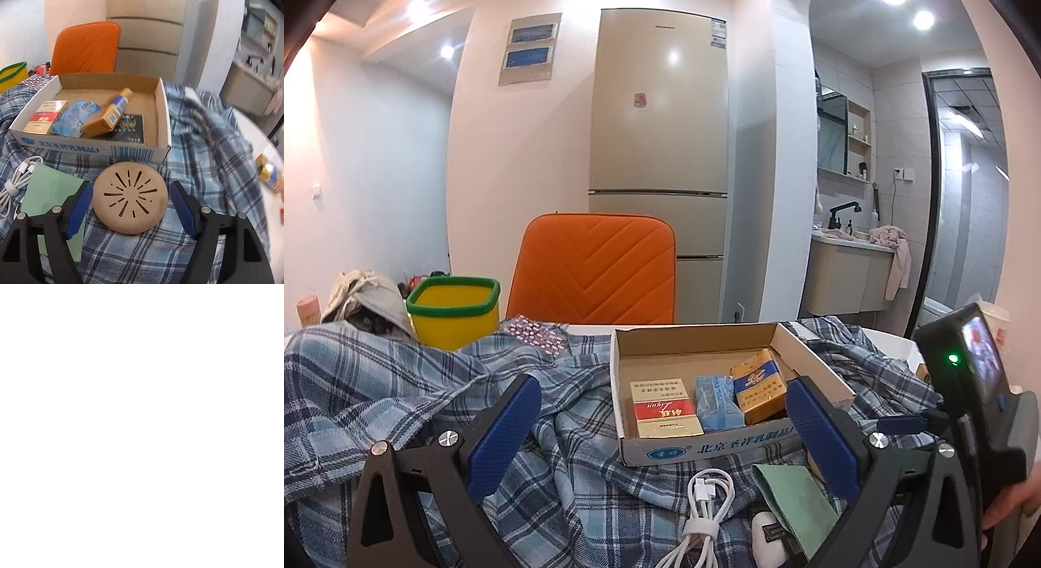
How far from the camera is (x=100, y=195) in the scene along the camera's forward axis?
0.401ft

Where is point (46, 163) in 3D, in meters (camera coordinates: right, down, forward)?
(-0.132, 0.029, 0.150)

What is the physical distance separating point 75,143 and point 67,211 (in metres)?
0.09

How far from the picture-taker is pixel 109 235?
107 mm

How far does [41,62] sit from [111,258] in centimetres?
350.6

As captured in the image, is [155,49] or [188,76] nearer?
[155,49]

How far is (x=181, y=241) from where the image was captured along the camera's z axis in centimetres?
10.6

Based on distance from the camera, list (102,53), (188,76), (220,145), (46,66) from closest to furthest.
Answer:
1. (220,145)
2. (102,53)
3. (188,76)
4. (46,66)

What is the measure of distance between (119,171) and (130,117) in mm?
84

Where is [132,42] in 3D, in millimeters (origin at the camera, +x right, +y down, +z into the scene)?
(-48, -685, 740)

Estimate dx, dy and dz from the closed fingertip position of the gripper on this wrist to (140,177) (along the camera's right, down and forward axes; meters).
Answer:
(0.008, -0.004, 0.010)

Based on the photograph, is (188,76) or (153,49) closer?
(153,49)

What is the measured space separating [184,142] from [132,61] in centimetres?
88.3

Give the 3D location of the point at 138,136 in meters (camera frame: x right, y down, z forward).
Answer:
(-0.004, -0.007, 0.171)

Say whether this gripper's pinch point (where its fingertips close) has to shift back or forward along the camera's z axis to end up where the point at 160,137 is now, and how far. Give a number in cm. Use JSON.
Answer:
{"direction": "forward", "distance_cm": 6.0}

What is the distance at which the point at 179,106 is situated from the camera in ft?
0.88

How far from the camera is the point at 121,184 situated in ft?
0.43

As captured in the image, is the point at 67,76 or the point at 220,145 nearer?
the point at 220,145

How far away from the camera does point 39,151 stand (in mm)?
158

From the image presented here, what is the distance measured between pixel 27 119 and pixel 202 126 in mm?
307

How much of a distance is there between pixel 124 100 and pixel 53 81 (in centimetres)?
18.9

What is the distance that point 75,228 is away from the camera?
0.209ft

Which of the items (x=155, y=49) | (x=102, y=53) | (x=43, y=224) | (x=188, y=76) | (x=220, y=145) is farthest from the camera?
(x=188, y=76)

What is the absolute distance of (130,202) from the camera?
12.1 centimetres

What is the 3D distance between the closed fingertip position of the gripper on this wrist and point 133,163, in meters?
0.03

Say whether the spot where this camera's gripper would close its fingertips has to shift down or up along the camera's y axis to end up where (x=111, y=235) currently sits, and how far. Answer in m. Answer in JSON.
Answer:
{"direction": "down", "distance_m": 0.051}

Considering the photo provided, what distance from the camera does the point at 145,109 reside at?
0.807 feet
